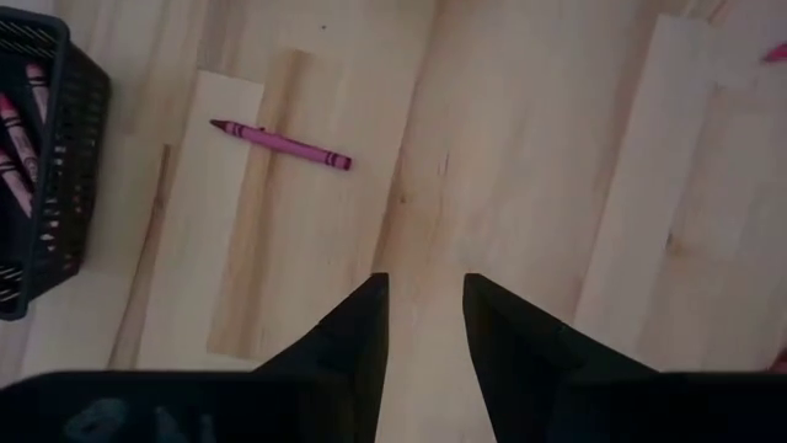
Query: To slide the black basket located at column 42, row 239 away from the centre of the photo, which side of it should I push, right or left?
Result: right
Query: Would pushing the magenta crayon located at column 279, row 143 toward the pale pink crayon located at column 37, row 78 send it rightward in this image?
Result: no
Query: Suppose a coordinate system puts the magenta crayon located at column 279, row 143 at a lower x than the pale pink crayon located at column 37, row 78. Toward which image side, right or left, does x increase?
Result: left
